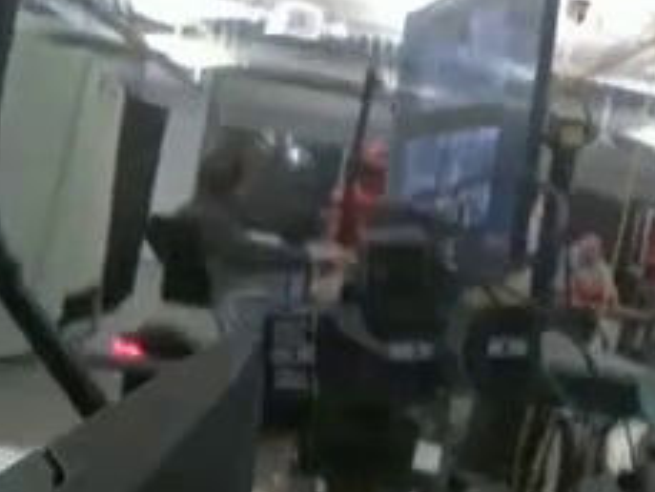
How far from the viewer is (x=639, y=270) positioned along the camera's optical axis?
4.78 meters

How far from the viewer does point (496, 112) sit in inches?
44.08

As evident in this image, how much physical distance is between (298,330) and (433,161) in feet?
2.28

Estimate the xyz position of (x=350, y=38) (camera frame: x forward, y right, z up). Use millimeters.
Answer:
(5371, 140, 1205)

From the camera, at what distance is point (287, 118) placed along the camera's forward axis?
5201mm

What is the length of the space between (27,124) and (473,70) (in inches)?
152.98

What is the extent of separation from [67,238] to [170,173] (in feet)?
2.19

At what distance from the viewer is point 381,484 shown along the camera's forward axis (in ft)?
2.52

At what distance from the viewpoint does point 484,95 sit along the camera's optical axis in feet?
3.80

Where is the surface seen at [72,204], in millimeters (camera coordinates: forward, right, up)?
(4802, -1278, 214)

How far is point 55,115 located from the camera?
4774 millimetres

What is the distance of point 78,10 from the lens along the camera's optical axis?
5146 millimetres

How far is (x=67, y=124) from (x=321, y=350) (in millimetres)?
4454

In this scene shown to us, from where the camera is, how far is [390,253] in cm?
64.0

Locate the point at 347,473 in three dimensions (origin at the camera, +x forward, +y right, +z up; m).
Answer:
(0.767, 0.018, -0.185)

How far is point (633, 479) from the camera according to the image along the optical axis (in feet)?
11.20
